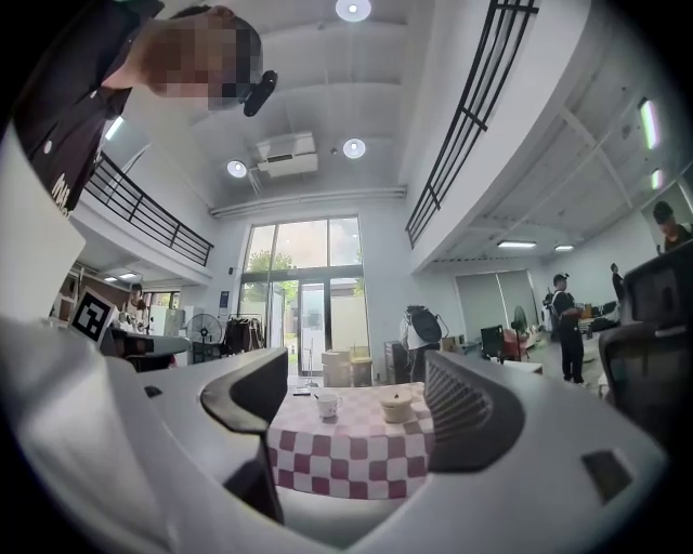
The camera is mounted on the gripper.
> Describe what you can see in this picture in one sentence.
Between two dark gripper jaws, a table with a checkered cover holds a cup and a small round container, in a bright, high-ceilinged workspace with railed balconies, tall windows and several people around.
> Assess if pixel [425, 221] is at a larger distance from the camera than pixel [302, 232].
no
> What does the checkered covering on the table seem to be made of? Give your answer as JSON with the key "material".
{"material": "fabric"}
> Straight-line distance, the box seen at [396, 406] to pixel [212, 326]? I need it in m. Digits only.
4.93
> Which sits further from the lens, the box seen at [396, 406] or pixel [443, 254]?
pixel [443, 254]
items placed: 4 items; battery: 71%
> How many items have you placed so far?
You have placed 4 items so far.
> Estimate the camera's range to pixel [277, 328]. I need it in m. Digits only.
3.95
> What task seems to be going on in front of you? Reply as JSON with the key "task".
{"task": "handling a cup and a small bowl-like container on a table with a hand-held gripper"}
